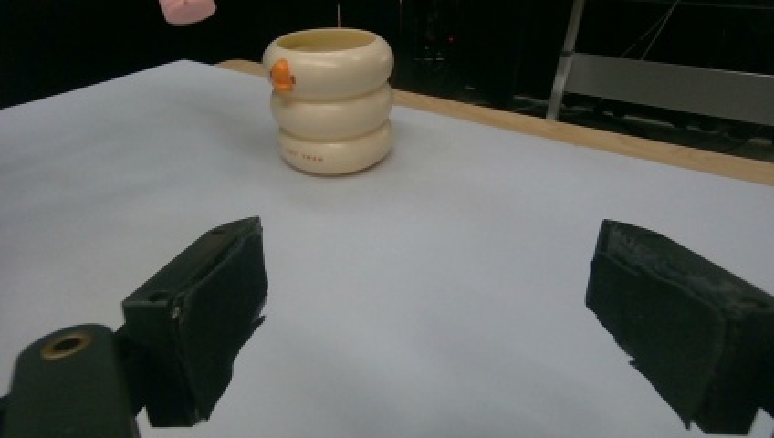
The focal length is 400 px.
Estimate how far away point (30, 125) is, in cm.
43.1
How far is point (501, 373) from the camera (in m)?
0.186
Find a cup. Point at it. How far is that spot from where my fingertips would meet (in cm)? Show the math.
Where the fingertips would meet: at (418, 241), depth ≈ 11.2 cm
Cup: at (329, 64), depth ≈ 28.0 cm
Ahead = object depth - fingertip depth = 28.0 - 11.2 = 16.8 cm
Right of the fingertips ≈ -4.9 cm
Down from the fingertips ≈ -11.5 cm
Total distance = √(ahead² + right² + down²) = √(16.8² + (-4.9)² + (-11.5)²) = 20.9 cm
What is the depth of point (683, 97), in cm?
137.4
